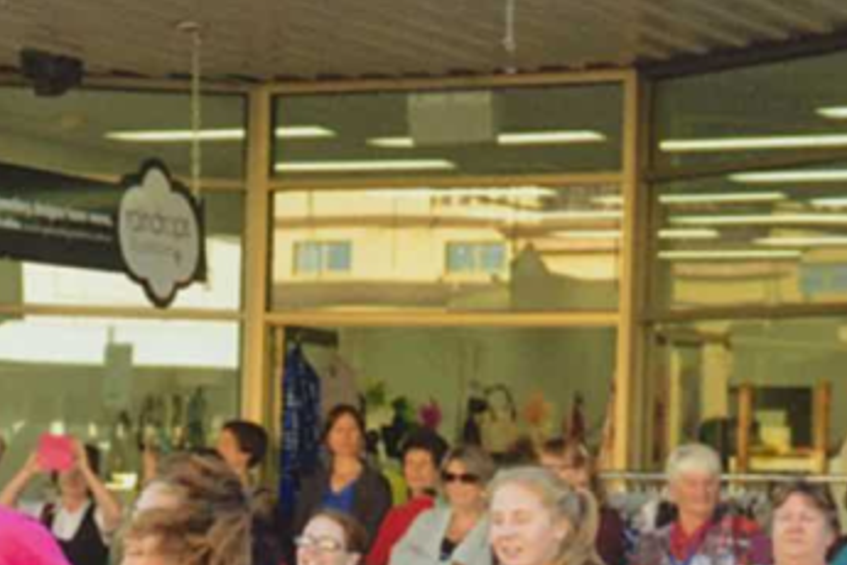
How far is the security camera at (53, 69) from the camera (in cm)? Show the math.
Opposite edges: (19, 73), (86, 73)
Real size ≈ 37.1 cm
Size in pixels = 86 - 19 = 67 px
Focal length ≈ 2770 px
Depth = focal length · real size / size in pixels = 2770 · 37.1 / 67 = 1533.8 cm
